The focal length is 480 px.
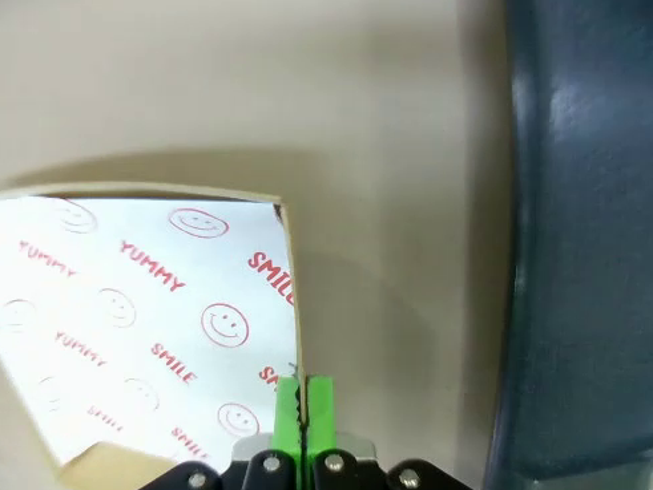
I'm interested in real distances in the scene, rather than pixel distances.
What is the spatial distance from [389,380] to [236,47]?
0.14 metres

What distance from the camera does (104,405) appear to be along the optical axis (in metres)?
0.18

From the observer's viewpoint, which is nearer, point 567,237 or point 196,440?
point 567,237

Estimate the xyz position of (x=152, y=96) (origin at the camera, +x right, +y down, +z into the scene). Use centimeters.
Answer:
(-5.8, -5.1, 15.1)

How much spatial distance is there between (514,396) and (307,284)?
0.311ft

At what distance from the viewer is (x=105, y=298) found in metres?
0.15

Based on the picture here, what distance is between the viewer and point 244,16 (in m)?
0.14

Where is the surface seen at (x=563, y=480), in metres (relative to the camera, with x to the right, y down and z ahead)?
(0.116, 0.110, 0.193)

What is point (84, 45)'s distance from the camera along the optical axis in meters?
0.14

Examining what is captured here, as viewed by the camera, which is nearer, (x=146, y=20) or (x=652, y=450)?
(x=146, y=20)

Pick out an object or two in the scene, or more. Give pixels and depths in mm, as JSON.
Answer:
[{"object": "box", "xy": [136, 326], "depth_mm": 158}]

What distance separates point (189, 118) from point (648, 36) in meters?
0.16

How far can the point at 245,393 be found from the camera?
163 millimetres

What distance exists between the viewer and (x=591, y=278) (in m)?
0.16

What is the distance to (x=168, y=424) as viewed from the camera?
0.18 m

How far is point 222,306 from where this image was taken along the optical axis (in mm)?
147

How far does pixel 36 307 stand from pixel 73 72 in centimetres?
9.1
